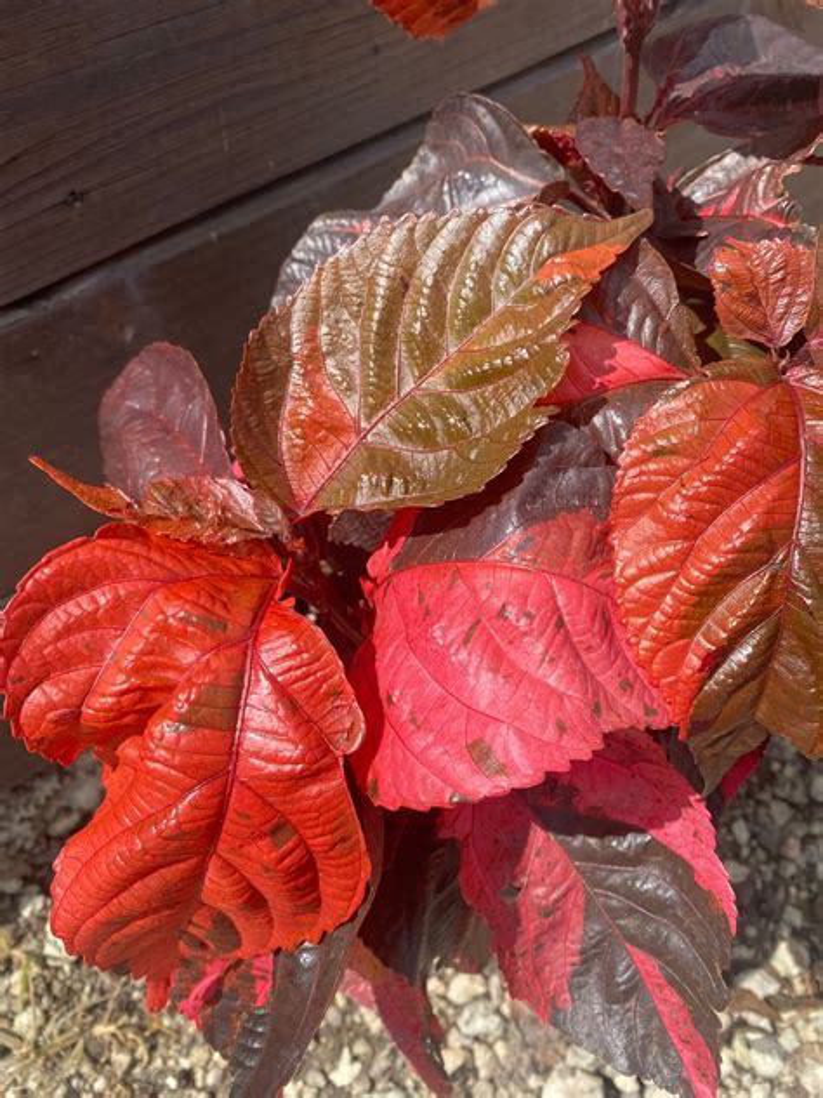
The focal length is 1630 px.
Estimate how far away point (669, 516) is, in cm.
47.8
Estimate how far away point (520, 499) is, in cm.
49.1
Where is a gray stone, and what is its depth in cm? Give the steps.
Position in the image: (572, 1084)
Endpoints: (544, 1083), (605, 1084)
Apparent size = √((605 - 544)² + (1084 - 1083)²) = 61 px
Physical size ≈ 2.7 cm
Depth = focal length · physical size / apparent size = 1630 · 2.7 / 61 = 72.1 cm
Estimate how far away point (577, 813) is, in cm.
59.0
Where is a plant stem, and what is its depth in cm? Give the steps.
Position in the image: (631, 82)
Endpoints: (625, 117), (638, 46)
Apparent size = √((638 - 625)² + (117 - 46)²) = 72 px
Physical size ≈ 2.6 cm
Depth = focal length · physical size / apparent size = 1630 · 2.6 / 72 = 58.9 cm
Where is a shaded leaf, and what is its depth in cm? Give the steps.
Position in the image: (414, 357)
Endpoints: (247, 475), (643, 214)
Apparent size = √((643 - 247)² + (475 - 214)²) = 474 px
Physical size ≈ 14.8 cm
Depth = focal length · physical size / apparent size = 1630 · 14.8 / 474 = 50.9 cm
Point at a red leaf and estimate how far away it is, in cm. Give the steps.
Position in the image: (499, 636)
Endpoints: (426, 806), (579, 435)
Apparent size = √((579 - 426)² + (806 - 435)²) = 401 px
Physical size ≈ 11.9 cm
Depth = focal length · physical size / apparent size = 1630 · 11.9 / 401 = 48.4 cm
